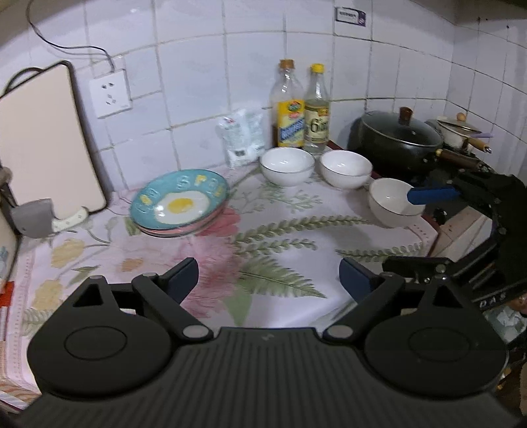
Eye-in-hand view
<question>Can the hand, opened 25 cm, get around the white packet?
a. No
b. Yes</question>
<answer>b. Yes</answer>
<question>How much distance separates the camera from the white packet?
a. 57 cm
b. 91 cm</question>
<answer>a. 57 cm</answer>
